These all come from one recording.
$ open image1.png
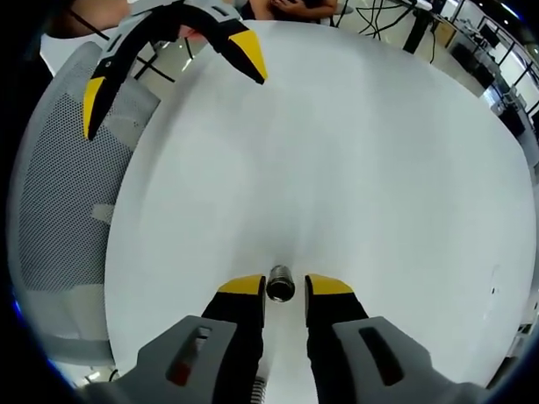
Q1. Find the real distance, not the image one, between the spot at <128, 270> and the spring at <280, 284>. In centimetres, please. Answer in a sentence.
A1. In the real scene, the spot at <128, 270> and the spring at <280, 284> are separated by 17.2 centimetres, point to point.

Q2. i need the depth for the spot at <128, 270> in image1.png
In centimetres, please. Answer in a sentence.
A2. Along the camera's viewing axis, the spot at <128, 270> in image1.png is 15.1 centimetres out.

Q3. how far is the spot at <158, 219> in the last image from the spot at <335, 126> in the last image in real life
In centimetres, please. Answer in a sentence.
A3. The 3D distance between the spot at <335, 126> in the last image and the spot at <158, 219> in the last image comes to 20.6 centimetres.

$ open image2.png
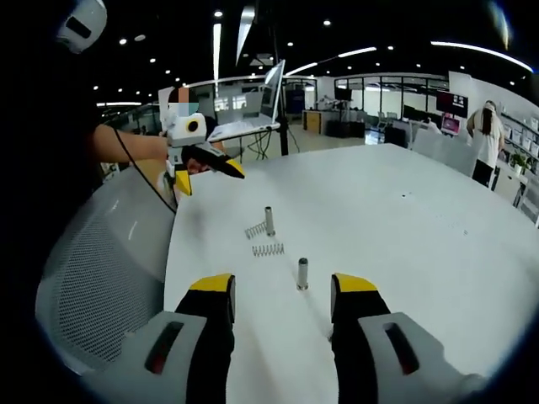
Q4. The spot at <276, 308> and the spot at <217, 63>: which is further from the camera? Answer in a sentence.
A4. Of the spot at <276, 308> and the spot at <217, 63>, the one with the larger depth is the spot at <217, 63>.

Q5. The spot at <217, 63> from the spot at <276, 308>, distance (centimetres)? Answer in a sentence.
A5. Measured in 3D, the distance from the spot at <217, 63> to the spot at <276, 308> is 541.3 centimetres.

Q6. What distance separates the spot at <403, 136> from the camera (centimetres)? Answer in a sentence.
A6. The spot at <403, 136> appears at a camera distance of 356.6 centimetres.

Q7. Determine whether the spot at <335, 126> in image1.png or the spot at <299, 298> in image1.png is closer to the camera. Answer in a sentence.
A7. The spot at <335, 126> in image1.png and the spot at <299, 298> in image1.png differ in depth, and the closer of them is the spot at <299, 298> in image1.png.

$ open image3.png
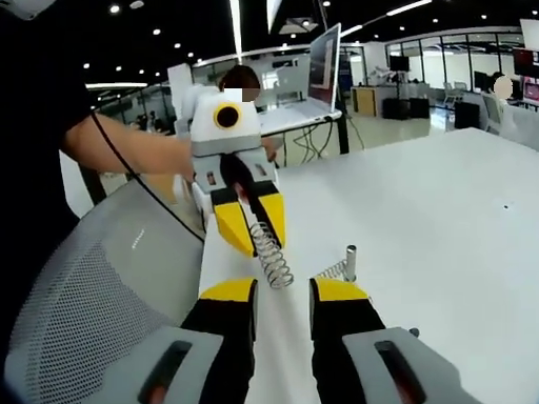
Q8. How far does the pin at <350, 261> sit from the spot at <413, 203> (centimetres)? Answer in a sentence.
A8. A straight line from the spot at <413, 203> to the pin at <350, 261> would be 23.2 centimetres long.

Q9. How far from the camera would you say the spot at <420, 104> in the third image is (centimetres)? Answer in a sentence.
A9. The spot at <420, 104> in the third image has a depth from the camera of 373.8 centimetres.

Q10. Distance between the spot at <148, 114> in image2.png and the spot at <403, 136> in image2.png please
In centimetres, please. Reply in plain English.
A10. Straight-line distance, the spot at <148, 114> in image2.png to the spot at <403, 136> in image2.png: 699.3 centimetres.

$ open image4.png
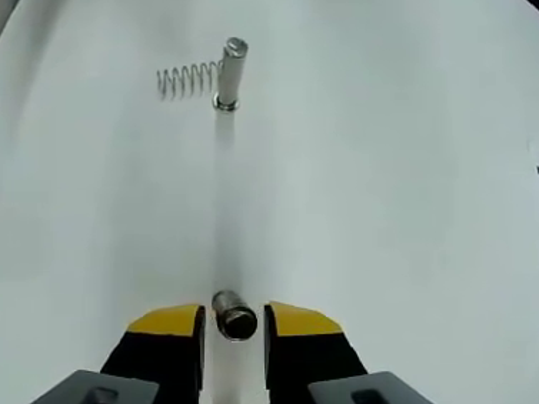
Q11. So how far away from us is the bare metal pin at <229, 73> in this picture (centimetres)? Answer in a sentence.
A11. The bare metal pin at <229, 73> has a depth from the camera of 14.8 centimetres.

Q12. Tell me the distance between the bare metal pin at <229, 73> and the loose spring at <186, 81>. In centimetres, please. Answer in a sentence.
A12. Between the bare metal pin at <229, 73> and the loose spring at <186, 81>, the distance is 5.1 centimetres.

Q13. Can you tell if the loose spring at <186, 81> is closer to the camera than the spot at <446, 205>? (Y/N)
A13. Y

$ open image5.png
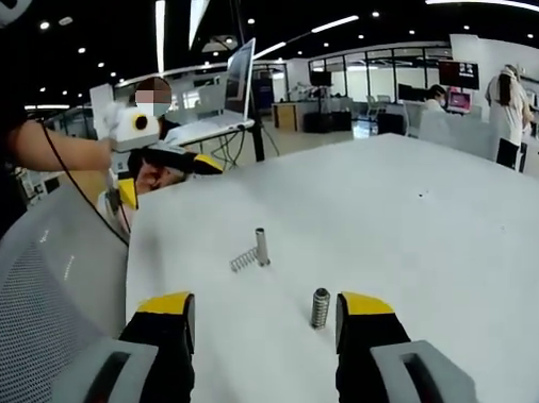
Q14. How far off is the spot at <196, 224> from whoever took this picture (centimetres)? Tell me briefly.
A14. The depth of the spot at <196, 224> is 42.9 centimetres.

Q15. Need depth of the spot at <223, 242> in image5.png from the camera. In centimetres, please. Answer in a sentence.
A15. The camera's distance to the spot at <223, 242> in image5.png comes out to 36.5 centimetres.

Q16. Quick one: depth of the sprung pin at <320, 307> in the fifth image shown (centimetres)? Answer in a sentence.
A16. The estimated depth of the sprung pin at <320, 307> in the fifth image shown from the camera is 18.6 centimetres.

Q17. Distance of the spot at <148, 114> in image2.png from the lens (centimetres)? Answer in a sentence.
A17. The distance between the lens and the spot at <148, 114> in image2.png is 369.1 centimetres.

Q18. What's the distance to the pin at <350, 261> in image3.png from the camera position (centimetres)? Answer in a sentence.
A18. The pin at <350, 261> in image3.png appears at a camera distance of 24.8 centimetres.

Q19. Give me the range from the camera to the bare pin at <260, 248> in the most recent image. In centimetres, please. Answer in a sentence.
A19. In camera coordinates, the bare pin at <260, 248> in the most recent image has a depth of 29.4 centimetres.

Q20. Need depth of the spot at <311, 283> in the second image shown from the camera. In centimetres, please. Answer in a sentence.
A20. The distance between the lens and the spot at <311, 283> in the second image shown is 23.1 centimetres.

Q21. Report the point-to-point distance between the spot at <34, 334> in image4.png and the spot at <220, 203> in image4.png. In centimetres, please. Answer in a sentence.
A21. The distance from the spot at <34, 334> in image4.png to the spot at <220, 203> in image4.png is 14.5 centimetres.

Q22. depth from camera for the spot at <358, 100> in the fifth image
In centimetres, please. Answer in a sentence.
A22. From the look of it, the spot at <358, 100> in the fifth image is 521.9 centimetres from the camera.

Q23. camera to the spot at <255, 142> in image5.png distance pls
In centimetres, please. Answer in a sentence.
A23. Measured from the camera, the spot at <255, 142> in image5.png is 83.2 centimetres away.

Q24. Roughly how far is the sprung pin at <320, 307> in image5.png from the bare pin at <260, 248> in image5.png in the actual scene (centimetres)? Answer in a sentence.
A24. The Euclidean distance from the sprung pin at <320, 307> in image5.png to the bare pin at <260, 248> in image5.png measures 12.9 centimetres.

